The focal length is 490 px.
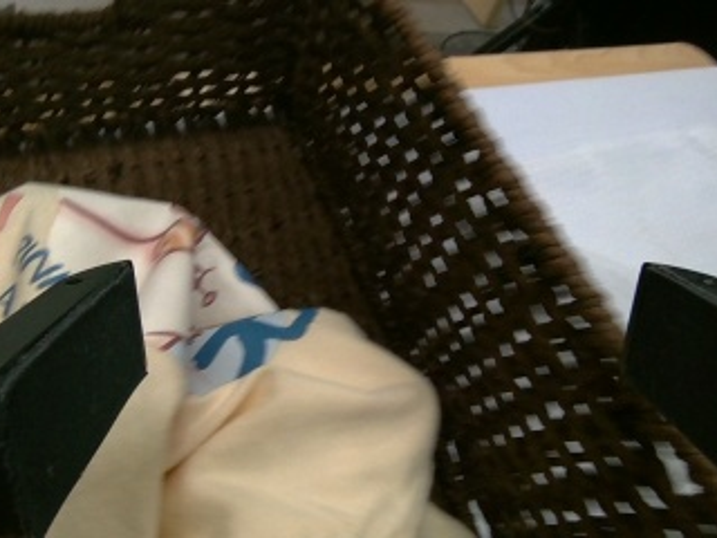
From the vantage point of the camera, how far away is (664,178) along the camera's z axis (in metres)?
0.371

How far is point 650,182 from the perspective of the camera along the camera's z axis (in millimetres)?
364

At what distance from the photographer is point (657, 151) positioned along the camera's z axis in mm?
388

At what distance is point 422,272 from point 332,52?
5.14 inches

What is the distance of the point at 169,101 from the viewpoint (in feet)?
0.908

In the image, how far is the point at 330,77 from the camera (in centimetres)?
26.7

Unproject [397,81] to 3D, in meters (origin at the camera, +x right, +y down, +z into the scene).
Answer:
(0.018, -0.086, 0.223)

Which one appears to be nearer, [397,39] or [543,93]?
[397,39]

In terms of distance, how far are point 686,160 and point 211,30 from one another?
364mm

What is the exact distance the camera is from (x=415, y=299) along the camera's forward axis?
0.231 metres

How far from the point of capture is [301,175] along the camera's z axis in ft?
0.951

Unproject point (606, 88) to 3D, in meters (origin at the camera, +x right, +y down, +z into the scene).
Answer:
(0.209, -0.153, 0.422)

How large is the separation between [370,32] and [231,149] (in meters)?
0.107

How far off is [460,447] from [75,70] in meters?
0.266

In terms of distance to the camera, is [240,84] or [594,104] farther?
[594,104]

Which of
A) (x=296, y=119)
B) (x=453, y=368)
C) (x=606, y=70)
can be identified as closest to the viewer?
(x=453, y=368)

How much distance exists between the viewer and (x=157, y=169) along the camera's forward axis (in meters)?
0.266

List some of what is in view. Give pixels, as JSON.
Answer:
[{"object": "cloth", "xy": [303, 427]}, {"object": "woven wall", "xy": [440, 247]}]
